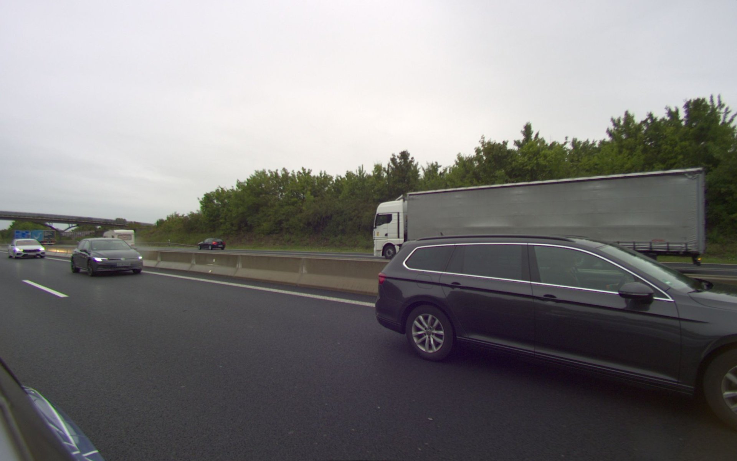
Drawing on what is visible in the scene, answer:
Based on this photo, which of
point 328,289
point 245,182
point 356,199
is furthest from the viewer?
point 245,182

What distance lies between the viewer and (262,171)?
2290 inches

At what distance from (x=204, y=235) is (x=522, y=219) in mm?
58374

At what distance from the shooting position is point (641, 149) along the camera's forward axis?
2743 cm

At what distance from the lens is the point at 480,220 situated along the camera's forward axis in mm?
20246

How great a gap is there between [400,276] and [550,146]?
1373 inches

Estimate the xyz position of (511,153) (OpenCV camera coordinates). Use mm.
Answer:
(13929, -6884, 35848)

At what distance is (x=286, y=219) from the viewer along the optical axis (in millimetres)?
51052

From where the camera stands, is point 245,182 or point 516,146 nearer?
point 516,146

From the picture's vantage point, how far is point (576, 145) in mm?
38198

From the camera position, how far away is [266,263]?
40.8 ft

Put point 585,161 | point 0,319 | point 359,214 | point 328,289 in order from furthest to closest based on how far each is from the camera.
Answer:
point 359,214 > point 585,161 > point 328,289 > point 0,319

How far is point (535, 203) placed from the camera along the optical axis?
18427mm

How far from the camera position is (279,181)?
54.4 m

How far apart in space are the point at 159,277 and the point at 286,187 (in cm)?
4146

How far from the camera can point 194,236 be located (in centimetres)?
6825

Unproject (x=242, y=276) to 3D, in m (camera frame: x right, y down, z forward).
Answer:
(-4.11, 1.57, 13.11)

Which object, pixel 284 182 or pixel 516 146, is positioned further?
pixel 284 182

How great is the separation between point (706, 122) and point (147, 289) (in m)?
36.7

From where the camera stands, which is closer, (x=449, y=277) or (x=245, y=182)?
(x=449, y=277)

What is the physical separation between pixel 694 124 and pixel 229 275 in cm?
3471

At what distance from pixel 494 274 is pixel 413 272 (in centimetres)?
107

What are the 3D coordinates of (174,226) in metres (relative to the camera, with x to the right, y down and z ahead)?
(-39.30, -0.44, 79.82)
